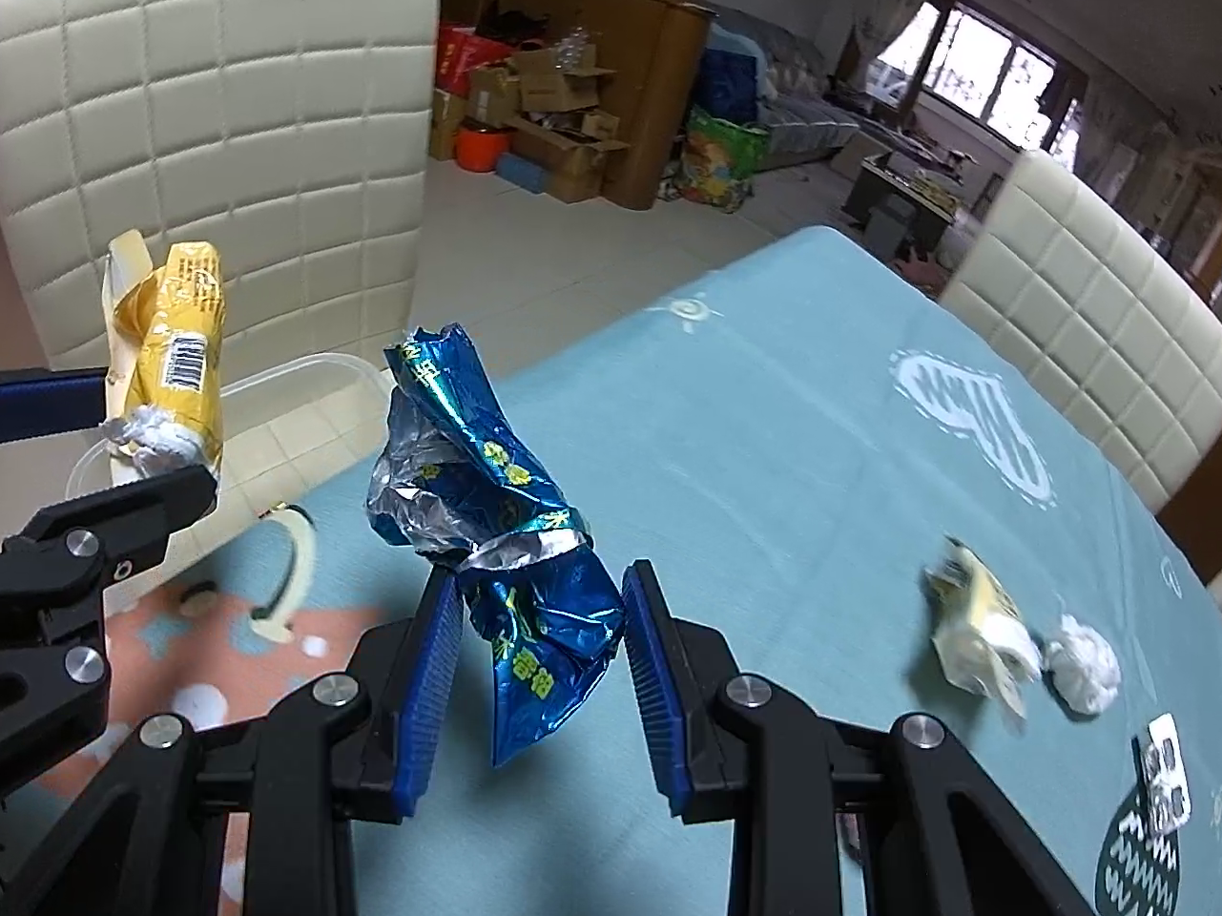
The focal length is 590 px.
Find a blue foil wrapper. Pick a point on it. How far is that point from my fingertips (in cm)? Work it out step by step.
Where the fingertips would meet: pixel (547, 603), depth ~ 12.9 cm
Blue foil wrapper: pixel (505, 536), depth ~ 11.4 cm
Ahead = object depth - fingertip depth = 11.4 - 12.9 = -1.5 cm
Right of the fingertips ~ -0.8 cm
Down from the fingertips ~ -1.8 cm
Distance = sqrt(ahead**2 + right**2 + down**2) = sqrt((-1.5)**2 + (-0.8)**2 + (-1.8)**2) = 2.5 cm
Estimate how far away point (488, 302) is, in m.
1.59
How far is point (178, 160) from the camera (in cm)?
35.6
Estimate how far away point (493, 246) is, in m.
1.79
